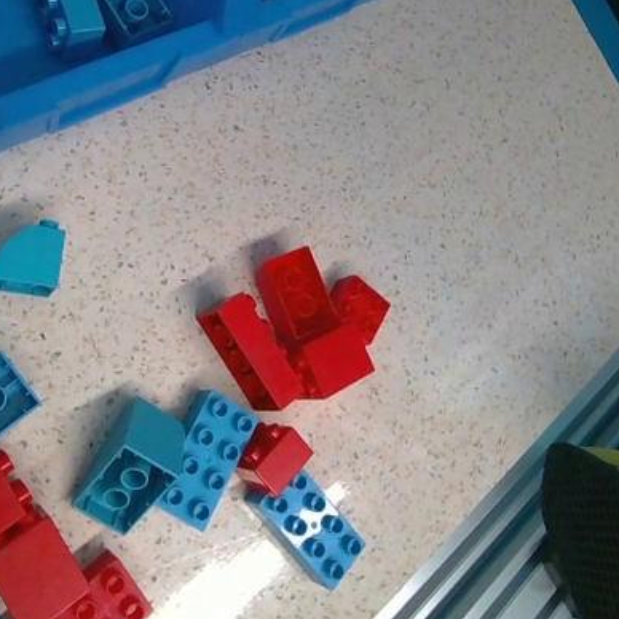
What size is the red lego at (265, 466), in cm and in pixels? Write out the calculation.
Physical size ≈ 3.9 cm
Edges: (250, 488), (293, 428)
Size in the image = √((293 - 250)² + (488 - 428)²) = 74 px
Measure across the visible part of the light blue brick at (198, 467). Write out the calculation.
Physical size ≈ 6.2 cm
Edges: (176, 516), (230, 401)
Size in the image = √((230 - 176)² + (516 - 401)²) = 127 px
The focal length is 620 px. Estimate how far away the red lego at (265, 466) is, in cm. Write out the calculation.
Depth = focal length × physical size / size in the image = 620 × 3.9 / 74 = 32.7 cm
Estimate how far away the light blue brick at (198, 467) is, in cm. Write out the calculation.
Depth = focal length × physical size / size in the image = 620 × 6.2 / 127 = 30.3 cm
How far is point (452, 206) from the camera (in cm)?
45.1
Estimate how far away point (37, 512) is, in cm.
27.7
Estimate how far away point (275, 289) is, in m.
0.352
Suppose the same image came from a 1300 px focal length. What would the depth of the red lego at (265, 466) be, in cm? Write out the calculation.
Depth = focal length × physical size / size in the image = 1300 × 3.9 / 74 = 68.5 cm
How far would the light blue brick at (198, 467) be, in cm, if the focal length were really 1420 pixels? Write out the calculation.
Depth = focal length × physical size / size in the image = 1420 × 6.2 / 127 = 69.3 cm
